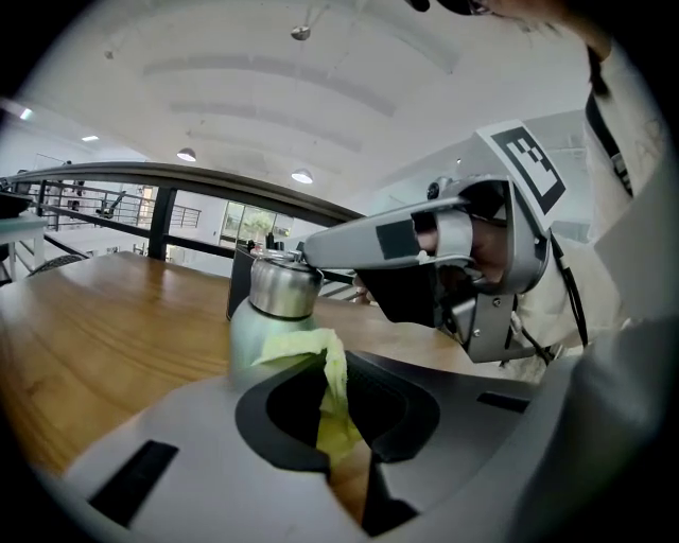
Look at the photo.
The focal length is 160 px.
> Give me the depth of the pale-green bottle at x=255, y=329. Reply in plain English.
The pale-green bottle at x=255, y=329 has a depth from the camera of 10.1cm.
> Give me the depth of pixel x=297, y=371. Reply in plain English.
Pixel x=297, y=371 has a depth from the camera of 7.4cm.
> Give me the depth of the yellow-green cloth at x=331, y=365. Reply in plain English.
The yellow-green cloth at x=331, y=365 has a depth from the camera of 9.2cm.
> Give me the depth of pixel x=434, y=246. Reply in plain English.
Pixel x=434, y=246 has a depth from the camera of 8.1cm.
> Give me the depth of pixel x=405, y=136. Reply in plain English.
Pixel x=405, y=136 has a depth from the camera of 191.9cm.
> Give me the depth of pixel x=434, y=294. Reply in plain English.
Pixel x=434, y=294 has a depth from the camera of 11.4cm.
